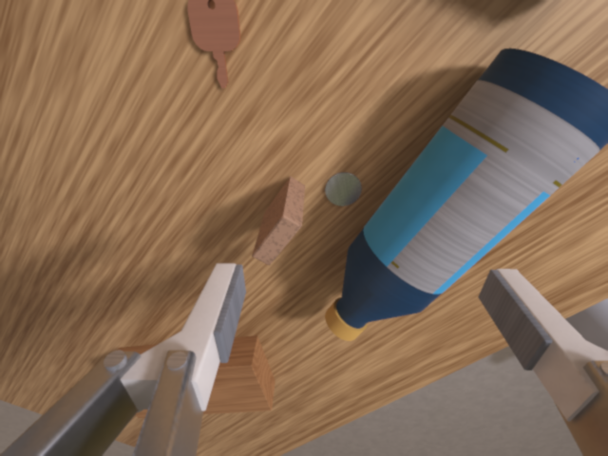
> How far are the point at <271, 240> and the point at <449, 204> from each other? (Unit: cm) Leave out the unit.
9.3
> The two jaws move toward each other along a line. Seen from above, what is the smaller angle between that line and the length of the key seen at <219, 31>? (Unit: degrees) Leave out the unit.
89
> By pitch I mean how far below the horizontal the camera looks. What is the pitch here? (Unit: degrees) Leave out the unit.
58
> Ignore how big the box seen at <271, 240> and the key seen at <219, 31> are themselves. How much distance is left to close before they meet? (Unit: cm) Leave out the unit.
6.5
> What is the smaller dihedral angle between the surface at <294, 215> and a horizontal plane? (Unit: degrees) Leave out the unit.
89
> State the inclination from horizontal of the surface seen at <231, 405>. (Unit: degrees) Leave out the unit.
0
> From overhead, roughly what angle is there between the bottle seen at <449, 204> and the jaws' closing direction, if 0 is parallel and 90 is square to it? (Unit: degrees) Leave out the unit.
62
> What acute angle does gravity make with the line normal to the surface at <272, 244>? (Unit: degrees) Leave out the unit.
0
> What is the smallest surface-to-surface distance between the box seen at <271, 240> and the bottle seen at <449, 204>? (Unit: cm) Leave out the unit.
4.2
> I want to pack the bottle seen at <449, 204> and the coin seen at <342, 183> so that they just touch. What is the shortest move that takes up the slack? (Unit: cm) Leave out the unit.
1.6
